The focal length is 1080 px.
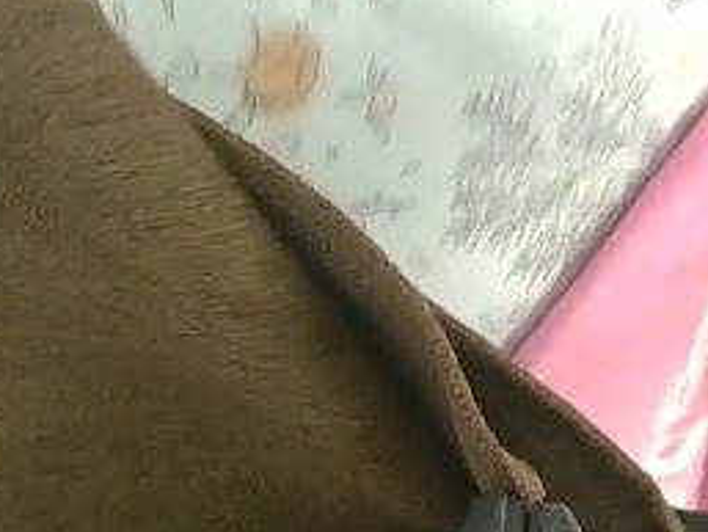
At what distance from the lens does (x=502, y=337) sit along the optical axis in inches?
12.99

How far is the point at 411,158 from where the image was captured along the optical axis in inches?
11.35

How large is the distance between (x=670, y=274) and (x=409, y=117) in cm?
12.3

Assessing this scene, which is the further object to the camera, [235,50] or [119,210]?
[235,50]

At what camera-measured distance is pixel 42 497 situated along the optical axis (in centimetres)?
19.3

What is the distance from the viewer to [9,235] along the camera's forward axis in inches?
7.39

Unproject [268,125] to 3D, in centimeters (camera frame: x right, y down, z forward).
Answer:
(-1.9, -3.2, 26.1)

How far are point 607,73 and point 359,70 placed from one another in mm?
88

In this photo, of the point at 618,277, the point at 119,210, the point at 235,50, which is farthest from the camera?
the point at 618,277

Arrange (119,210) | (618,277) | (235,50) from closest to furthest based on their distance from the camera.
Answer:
(119,210) < (235,50) < (618,277)

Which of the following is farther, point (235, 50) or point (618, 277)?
point (618, 277)

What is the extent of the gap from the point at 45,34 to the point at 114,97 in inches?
0.54

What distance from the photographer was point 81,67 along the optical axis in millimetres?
182

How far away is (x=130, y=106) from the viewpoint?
0.181m

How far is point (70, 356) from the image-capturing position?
0.189 metres

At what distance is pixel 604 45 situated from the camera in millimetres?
315

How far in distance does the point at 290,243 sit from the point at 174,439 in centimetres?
3.9

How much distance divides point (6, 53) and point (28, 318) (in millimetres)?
42

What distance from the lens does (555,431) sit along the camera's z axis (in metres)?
0.154

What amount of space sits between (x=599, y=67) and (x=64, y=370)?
190mm

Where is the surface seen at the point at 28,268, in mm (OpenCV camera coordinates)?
(-52, 1, 188)

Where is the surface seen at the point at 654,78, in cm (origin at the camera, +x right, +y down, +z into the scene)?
(9.3, -5.8, 33.2)
